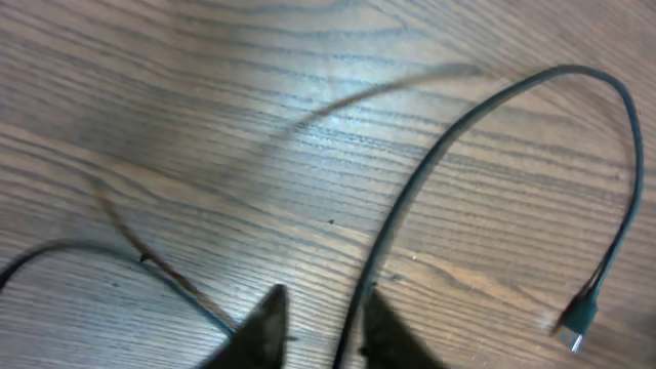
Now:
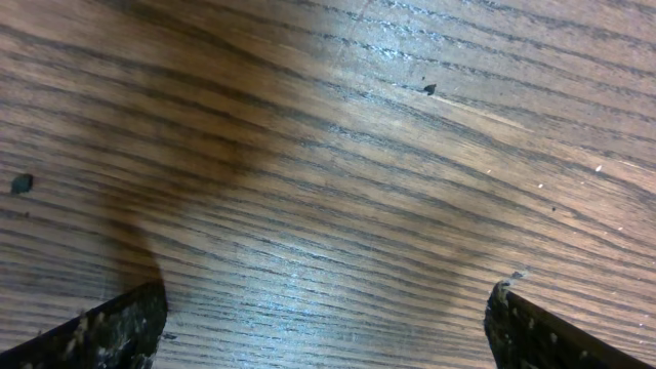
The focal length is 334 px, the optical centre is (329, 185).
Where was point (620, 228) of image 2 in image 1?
[429, 286]
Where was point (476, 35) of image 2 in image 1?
[351, 200]
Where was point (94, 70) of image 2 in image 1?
[185, 210]
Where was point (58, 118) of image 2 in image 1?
[165, 229]
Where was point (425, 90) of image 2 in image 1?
[329, 222]
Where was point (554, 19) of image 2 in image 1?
[386, 194]
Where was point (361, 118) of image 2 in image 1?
[299, 232]
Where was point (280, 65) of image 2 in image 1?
[265, 210]
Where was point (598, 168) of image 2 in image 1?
[414, 257]
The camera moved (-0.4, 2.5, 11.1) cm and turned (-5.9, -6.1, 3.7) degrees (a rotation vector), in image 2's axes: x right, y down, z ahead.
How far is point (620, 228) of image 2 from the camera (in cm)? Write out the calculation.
Same point in image 1: (429, 286)
Lens distortion: small
With the camera's turn undone = (429, 286) rotated by (5.9, 6.1, -3.7) degrees = (472, 245)
Parallax in x = 472 - 620 = -148 px
Pixels from centre = 472 - 329 = 143 px
Depth = (focal length · move right - pixels from centre · move ahead) / parallax = (334 · (-0.4) - 143 · 11.1) / (-148) = (-133.6 - 1587.3) / (-148) = -1720.9 / (-148) = 11.6 cm
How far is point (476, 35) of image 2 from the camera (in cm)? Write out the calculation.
Same point in image 1: (351, 200)
Lens distortion: small
With the camera's turn undone = (351, 200) rotated by (5.9, 6.1, -3.7) degrees = (387, 163)
Parallax in y = 163 - 35 = 128 px
Pixels from centre = 163 - 185 = -22 px
Depth = (focal length · move down - pixels from centre · move ahead) / parallax = (334 · 2.5 - (-22) · 11.1) / 128 = (835 - (-244.2)) / 128 = 1079.2 / 128 = 8.4 cm
